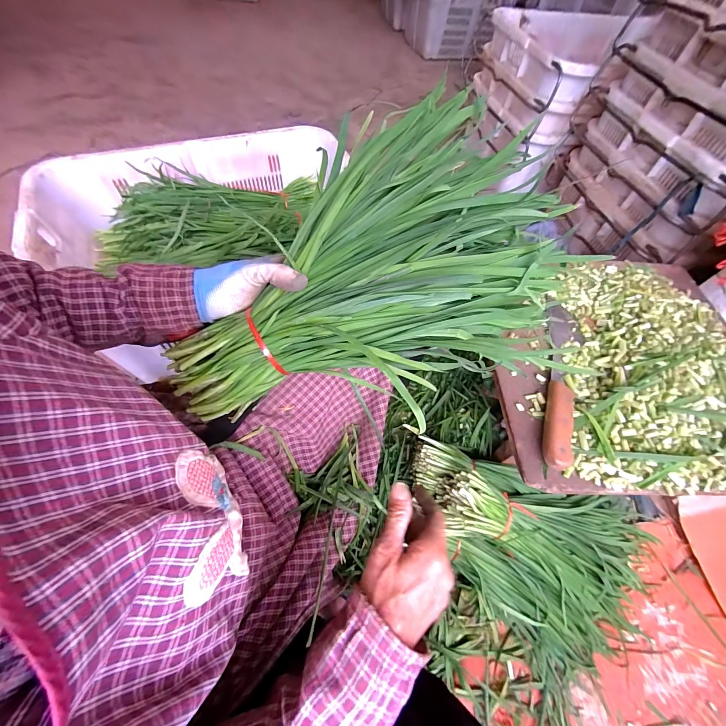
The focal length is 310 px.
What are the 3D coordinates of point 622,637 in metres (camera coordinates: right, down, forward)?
(0.490, 0.519, 0.586)

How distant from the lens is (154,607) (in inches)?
7.69

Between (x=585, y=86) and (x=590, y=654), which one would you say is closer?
(x=590, y=654)

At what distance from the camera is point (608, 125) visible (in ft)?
2.472

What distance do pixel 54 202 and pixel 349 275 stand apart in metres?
0.733

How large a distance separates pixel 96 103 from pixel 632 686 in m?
2.364

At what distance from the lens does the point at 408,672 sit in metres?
0.218

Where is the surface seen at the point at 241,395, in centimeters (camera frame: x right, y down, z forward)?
(-13.4, 3.7, 34.4)

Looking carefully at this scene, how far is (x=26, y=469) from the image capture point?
16.3cm

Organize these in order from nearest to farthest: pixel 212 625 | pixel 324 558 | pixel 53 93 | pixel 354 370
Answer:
pixel 212 625 < pixel 324 558 < pixel 354 370 < pixel 53 93

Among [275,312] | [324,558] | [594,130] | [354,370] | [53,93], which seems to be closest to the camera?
[275,312]

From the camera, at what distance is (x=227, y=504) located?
266 millimetres

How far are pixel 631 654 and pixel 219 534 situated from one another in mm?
806

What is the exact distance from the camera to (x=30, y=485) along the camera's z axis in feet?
0.528

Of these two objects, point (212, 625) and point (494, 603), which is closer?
point (212, 625)

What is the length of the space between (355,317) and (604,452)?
34.3 cm

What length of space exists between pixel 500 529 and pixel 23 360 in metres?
0.650

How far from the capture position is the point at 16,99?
117.1 cm

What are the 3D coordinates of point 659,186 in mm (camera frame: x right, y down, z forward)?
(628, -372, 656)

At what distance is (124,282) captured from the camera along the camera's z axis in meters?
0.318

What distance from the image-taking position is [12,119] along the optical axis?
1154mm

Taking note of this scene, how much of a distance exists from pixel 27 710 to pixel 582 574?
720 mm
